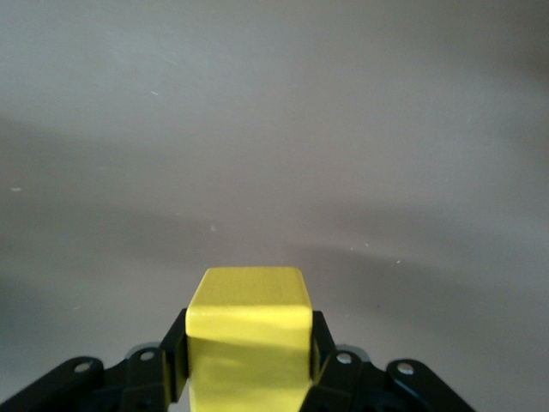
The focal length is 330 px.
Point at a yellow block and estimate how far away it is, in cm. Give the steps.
Pixel: (249, 326)
Edges: (188, 339), (310, 339)
Apparent span = 310 − 188 = 122 px
Actual span ≈ 5.0 cm
Distance from the camera = focal length × actual span ÷ apparent span = 330 × 5.0 ÷ 122 = 13.5 cm
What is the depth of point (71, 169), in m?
0.343
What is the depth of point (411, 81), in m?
0.293
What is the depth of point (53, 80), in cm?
32.4
